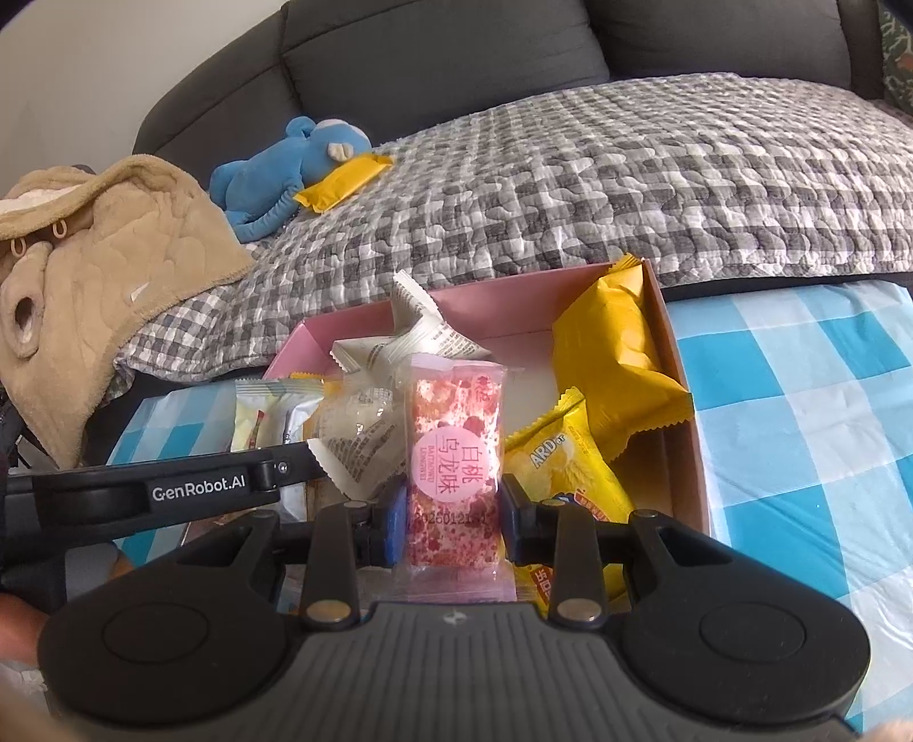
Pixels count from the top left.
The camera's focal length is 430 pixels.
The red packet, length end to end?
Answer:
about 6.8 cm
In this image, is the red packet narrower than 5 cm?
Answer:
yes
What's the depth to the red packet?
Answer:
about 13.6 cm
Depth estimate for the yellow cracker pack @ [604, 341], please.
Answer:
about 17.7 cm
